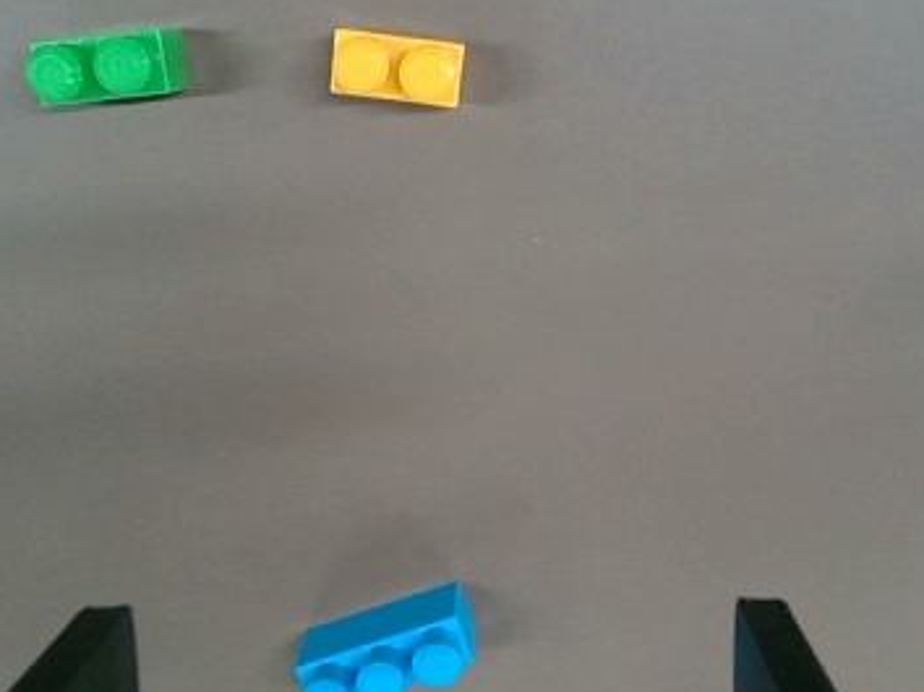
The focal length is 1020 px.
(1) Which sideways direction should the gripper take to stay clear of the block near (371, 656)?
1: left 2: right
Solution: 2: right
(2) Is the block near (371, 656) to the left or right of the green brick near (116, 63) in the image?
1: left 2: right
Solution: 2: right
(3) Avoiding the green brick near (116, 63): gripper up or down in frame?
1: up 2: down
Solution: 2: down
